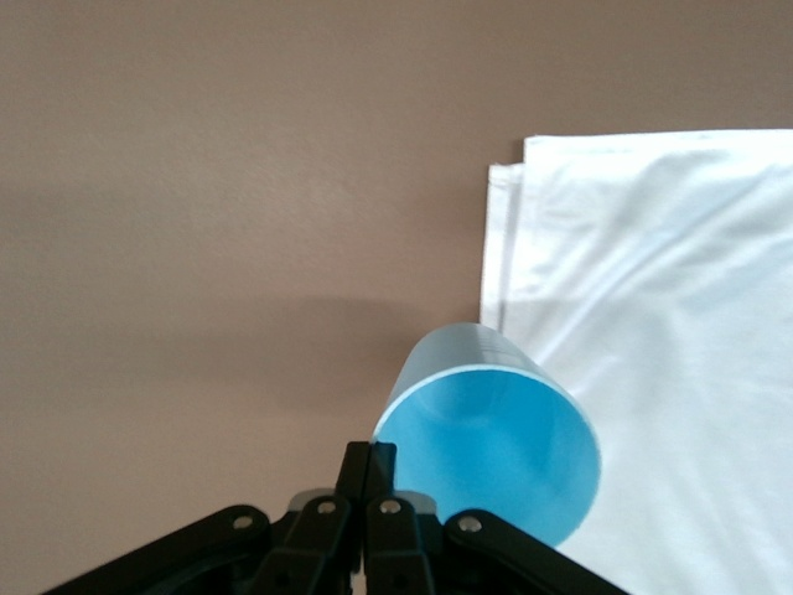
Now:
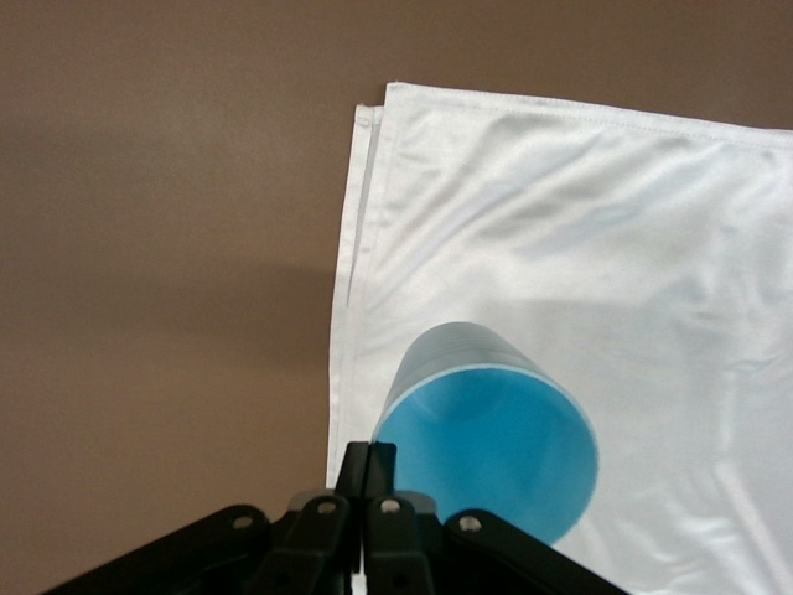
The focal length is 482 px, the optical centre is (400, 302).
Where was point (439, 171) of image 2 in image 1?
[590, 226]
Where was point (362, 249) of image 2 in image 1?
[508, 319]
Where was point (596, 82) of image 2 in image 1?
[767, 104]
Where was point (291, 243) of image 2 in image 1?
[428, 320]
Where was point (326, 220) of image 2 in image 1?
[465, 291]
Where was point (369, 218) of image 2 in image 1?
[514, 285]
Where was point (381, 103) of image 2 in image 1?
[519, 160]
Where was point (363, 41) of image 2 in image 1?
[494, 95]
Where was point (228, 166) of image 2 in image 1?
[354, 247]
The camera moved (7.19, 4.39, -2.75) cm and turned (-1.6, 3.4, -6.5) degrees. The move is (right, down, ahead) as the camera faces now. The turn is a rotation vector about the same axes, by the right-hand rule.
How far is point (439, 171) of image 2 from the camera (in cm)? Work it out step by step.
Same point in image 1: (590, 226)
Lens distortion: small
Corrected for the turn = (590, 226) rotated by (1.6, -3.4, 6.5) degrees = (566, 234)
Disparity in x = 566 − 439 = 127 px
Pixels from centre = 566 − 400 = 166 px
Depth = (focal length × move right − pixels from centre × move ahead) / disparity = (482 × 7.19 − 166 × (-2.75)) / 127 = (3465.58 − (-456.5)) / 127 = 3922.08 / 127 = 30.9 cm
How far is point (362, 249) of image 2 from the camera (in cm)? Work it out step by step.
Same point in image 1: (508, 319)
Lens distortion: small
Corrected for the turn = (508, 319) rotated by (1.6, -3.4, 6.5) degrees = (476, 316)
Disparity in x = 476 − 362 = 114 px
Pixels from centre = 476 − 400 = 76 px
Depth = (focal length × move right − pixels from centre × move ahead) / disparity = (482 × 7.19 − 76 × (-2.75)) / 114 = (3465.58 − (-209)) / 114 = 3674.58 / 114 = 32.2 cm
